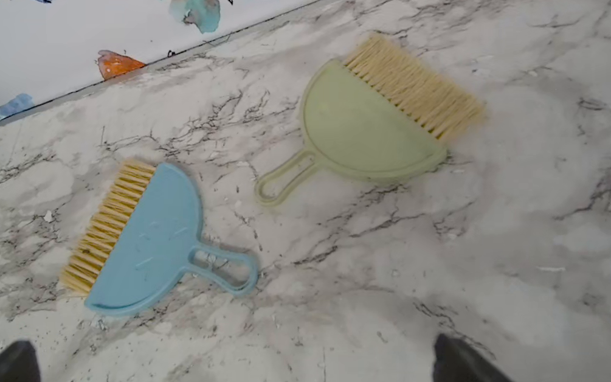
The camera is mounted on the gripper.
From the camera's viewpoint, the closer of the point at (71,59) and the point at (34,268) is the point at (34,268).
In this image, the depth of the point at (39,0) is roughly 36.1 cm.
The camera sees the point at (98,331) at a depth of 28.9 cm.
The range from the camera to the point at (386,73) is 33.1 cm.
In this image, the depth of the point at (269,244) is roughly 29.6 cm.
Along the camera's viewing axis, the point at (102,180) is 35.6 cm out.
